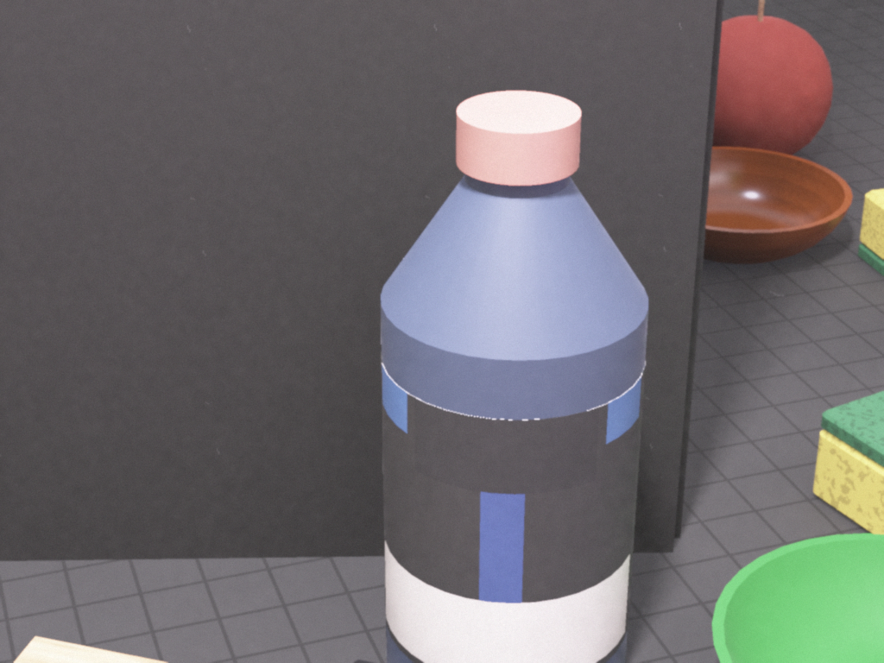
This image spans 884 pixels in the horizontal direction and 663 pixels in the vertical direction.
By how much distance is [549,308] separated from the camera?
0.40 m

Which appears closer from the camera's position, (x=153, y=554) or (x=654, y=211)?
(x=654, y=211)

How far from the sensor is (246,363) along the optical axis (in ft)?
1.60

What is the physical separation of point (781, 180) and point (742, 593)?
1.077 ft

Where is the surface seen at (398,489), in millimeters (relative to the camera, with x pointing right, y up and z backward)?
(-11, -41, -432)

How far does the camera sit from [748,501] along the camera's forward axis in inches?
21.65

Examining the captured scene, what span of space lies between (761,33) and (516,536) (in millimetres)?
431

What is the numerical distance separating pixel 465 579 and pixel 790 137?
422 millimetres

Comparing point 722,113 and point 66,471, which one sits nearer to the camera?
point 66,471

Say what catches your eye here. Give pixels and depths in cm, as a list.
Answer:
- bottle (511, 407): 40.2 cm

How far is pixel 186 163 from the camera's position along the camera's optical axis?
460mm

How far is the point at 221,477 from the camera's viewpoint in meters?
0.51

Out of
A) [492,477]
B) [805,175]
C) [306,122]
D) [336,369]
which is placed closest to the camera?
[492,477]

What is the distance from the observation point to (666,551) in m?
0.52

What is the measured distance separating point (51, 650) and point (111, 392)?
0.10m

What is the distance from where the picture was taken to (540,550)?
0.42m

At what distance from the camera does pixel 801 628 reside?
475 millimetres

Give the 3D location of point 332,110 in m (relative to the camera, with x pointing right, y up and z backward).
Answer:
(-0.030, 0.060, -0.454)
